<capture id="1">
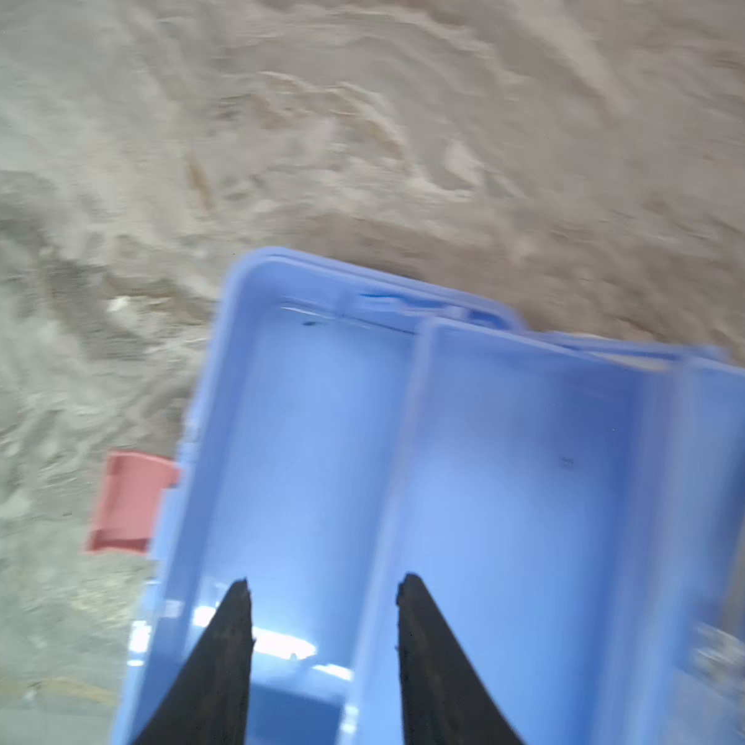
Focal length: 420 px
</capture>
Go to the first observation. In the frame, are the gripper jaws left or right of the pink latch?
right
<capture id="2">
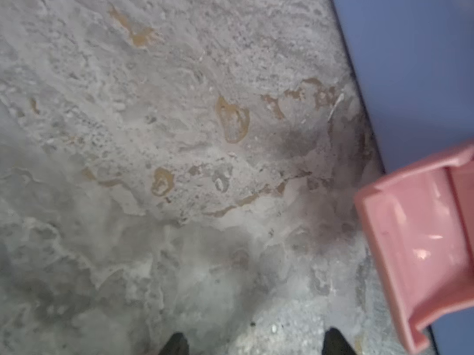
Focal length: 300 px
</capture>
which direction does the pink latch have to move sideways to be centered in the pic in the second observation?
left
